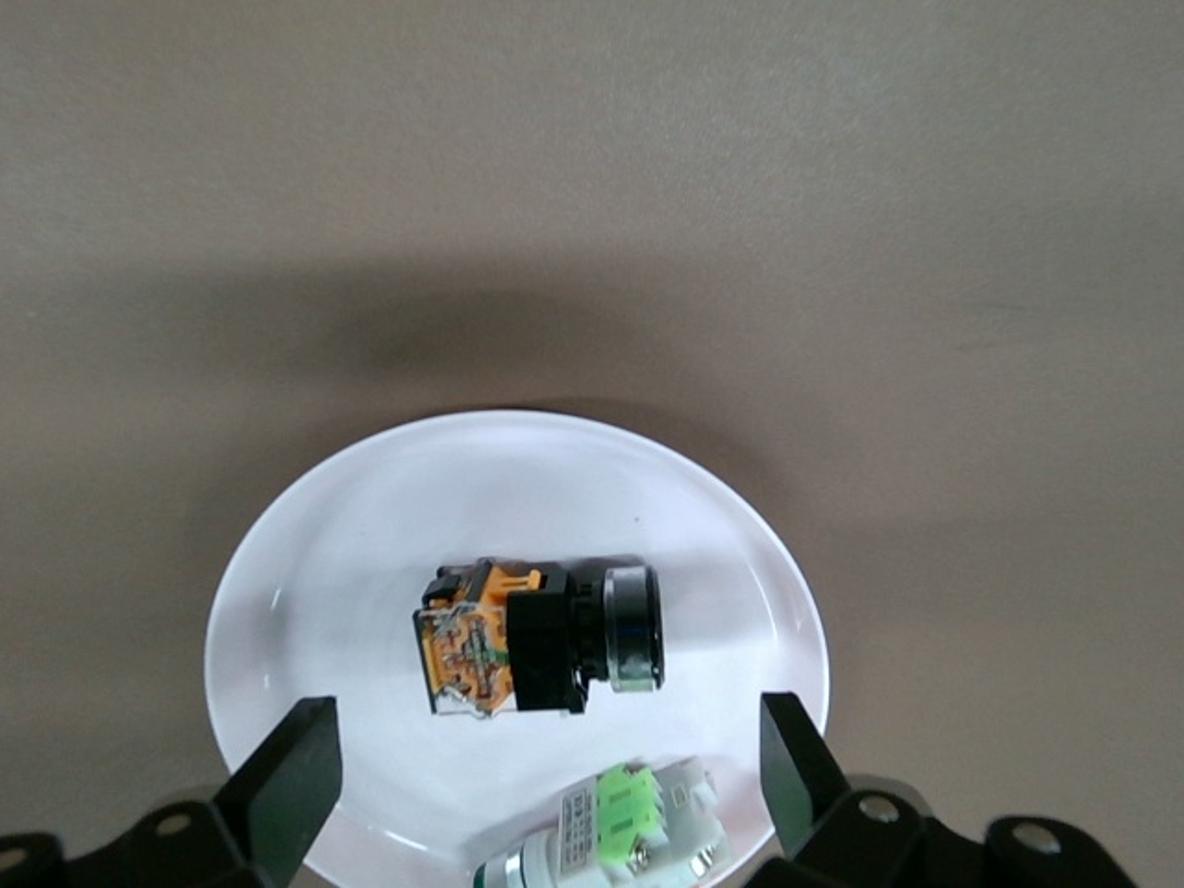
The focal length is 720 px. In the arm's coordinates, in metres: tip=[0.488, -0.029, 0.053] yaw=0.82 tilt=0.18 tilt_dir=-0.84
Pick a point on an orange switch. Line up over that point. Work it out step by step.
Orange switch: at (537, 637)
Going straight down, the gripper lands at: (556, 636)
Gap right in the image ≈ -0.005 m
Gap up in the image ≈ -0.001 m
Image right, in the arm's axes = (cos(yaw), sin(yaw)) = (cos(0.82), sin(0.82)) = (0.682, 0.731)
Image up, in the arm's axes = (-sin(yaw), cos(yaw)) = (-0.731, 0.682)
Move = gap right × image right + gap up × image up = -0.005 × (0.682, 0.731) + (-0.001) × (-0.731, 0.682) = (-0.003, -0.004) m
Goal = tip + move = (0.488, -0.029) + (-0.003, -0.004) = (0.485, -0.033) m
Distance to move = √((-0.003)² + (-0.004)²) = 0.005 m
Already lined up (within 0.02 m)? 0.005 < 0.02, so yes
